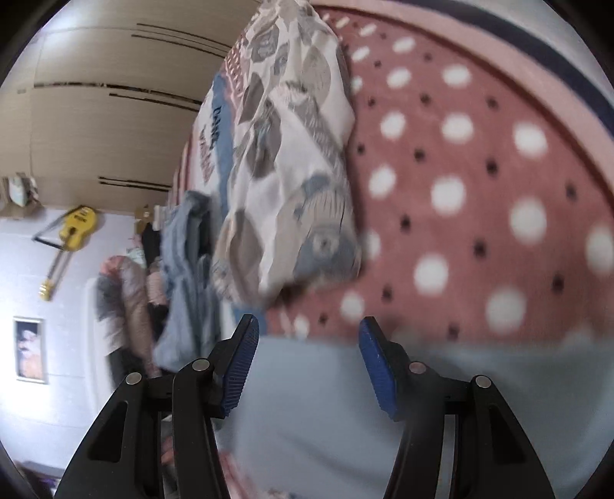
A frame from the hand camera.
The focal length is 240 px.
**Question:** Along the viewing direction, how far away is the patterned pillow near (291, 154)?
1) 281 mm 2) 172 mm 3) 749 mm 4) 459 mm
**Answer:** 2) 172 mm

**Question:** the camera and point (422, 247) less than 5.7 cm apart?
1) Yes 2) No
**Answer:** 2) No

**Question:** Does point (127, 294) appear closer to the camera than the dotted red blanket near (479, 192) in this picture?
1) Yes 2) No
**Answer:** 2) No

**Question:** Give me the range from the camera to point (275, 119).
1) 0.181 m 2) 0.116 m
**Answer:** 1) 0.181 m

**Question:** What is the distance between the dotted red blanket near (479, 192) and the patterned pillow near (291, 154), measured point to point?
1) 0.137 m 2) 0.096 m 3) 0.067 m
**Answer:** 1) 0.137 m

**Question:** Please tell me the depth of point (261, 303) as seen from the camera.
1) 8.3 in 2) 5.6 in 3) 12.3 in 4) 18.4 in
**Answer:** 1) 8.3 in

